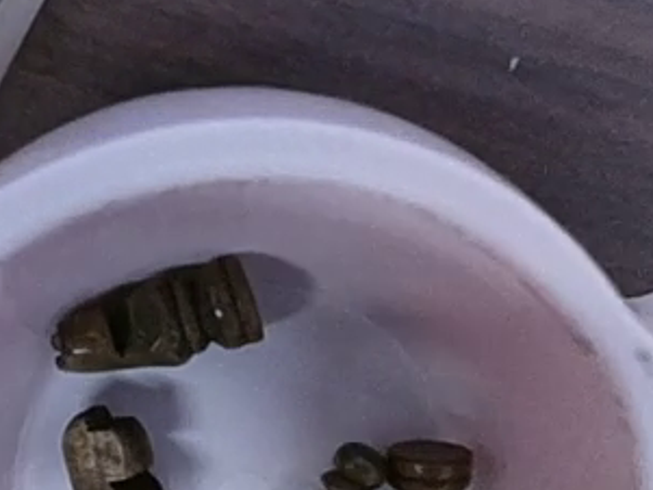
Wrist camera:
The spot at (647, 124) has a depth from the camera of 16.5 cm.
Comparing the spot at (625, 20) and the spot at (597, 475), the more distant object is the spot at (625, 20).
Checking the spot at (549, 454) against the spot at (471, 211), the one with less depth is the spot at (471, 211).
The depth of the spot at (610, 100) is 16.3 cm.
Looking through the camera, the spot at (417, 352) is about 14.5 cm away.
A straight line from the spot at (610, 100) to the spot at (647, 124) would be 1.2 cm long.
